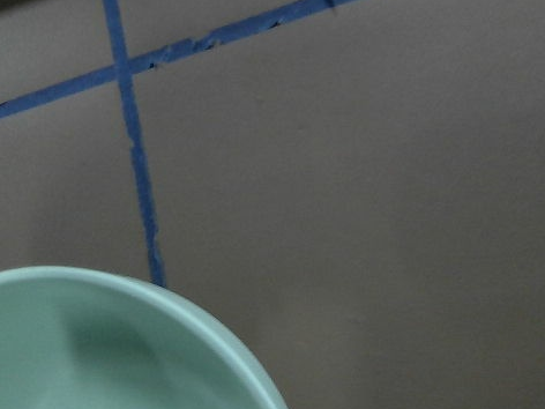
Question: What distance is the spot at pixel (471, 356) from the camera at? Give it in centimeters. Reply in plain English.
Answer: About 25.4 cm from the camera.

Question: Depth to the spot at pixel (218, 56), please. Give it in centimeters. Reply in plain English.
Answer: I'd say 29.8 cm.

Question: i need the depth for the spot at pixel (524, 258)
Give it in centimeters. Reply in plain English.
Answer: Somewhere near 24.9 cm.

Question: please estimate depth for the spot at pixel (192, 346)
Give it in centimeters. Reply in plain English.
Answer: 18.7 cm or so.

